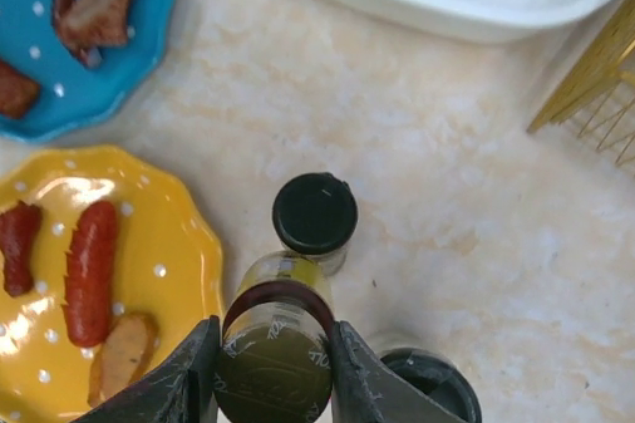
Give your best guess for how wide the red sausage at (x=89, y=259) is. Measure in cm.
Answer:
2.7 centimetres, roughly.
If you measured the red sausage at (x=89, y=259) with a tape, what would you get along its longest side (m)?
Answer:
It measures roughly 0.091 metres.
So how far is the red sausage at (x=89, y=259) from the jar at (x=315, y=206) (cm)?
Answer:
~16.2 centimetres
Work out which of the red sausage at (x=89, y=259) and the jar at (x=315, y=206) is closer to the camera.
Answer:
The jar is nearer the lens.
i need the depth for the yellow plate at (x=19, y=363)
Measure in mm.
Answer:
Depth: 366 millimetres.
